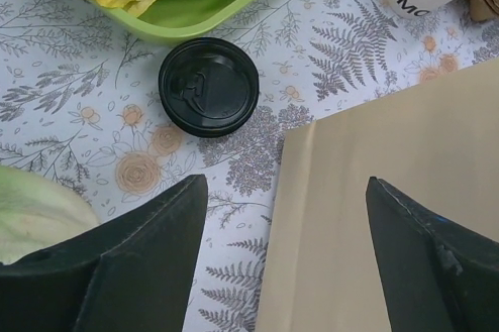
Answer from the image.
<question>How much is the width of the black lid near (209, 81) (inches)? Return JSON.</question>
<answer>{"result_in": 4}</answer>
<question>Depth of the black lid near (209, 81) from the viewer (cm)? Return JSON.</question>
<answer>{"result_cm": 38}</answer>
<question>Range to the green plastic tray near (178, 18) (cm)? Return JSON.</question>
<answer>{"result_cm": 40}</answer>
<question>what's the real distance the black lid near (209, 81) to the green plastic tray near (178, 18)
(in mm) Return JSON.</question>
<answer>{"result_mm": 83}</answer>
